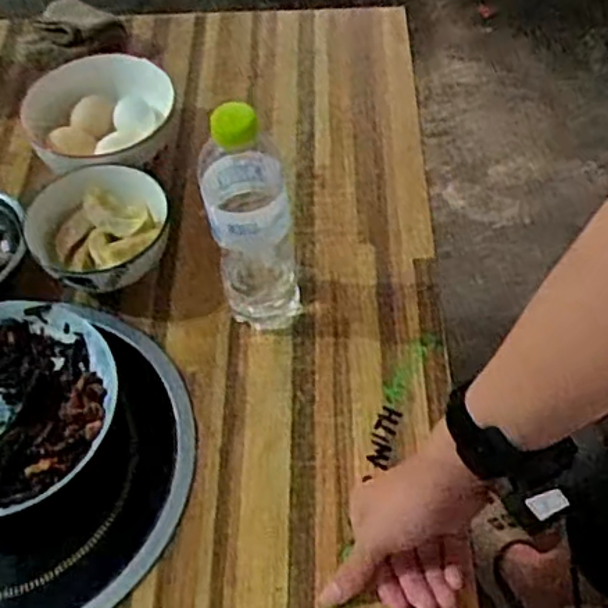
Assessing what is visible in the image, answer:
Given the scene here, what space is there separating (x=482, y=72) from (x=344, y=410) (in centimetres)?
164.6

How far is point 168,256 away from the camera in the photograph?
75.8 centimetres

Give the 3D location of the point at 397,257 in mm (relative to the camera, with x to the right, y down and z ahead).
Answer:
(90, -45, 771)

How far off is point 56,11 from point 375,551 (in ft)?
2.526

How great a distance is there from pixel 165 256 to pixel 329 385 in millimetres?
203

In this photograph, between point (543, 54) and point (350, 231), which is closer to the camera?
point (350, 231)

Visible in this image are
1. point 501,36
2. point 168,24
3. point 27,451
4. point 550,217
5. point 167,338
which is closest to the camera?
point 27,451

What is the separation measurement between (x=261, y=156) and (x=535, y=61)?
5.819 ft

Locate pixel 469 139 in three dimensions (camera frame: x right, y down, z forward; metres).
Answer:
(0.415, -0.412, 2.008)

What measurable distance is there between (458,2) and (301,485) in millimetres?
1830

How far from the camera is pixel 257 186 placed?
655 millimetres

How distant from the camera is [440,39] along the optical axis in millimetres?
2103

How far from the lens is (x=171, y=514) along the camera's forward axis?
623 mm

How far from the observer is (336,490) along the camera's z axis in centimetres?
62.3

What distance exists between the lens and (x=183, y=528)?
2.027 feet

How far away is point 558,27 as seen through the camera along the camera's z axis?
2.210 metres

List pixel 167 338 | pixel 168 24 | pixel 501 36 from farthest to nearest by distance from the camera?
pixel 501 36, pixel 168 24, pixel 167 338

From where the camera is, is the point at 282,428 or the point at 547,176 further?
the point at 547,176

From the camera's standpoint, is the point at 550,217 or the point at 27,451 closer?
the point at 27,451

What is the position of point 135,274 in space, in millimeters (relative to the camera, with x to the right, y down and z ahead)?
(-152, -27, 719)

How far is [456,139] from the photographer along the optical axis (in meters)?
2.002

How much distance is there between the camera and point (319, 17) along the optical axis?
0.985 metres
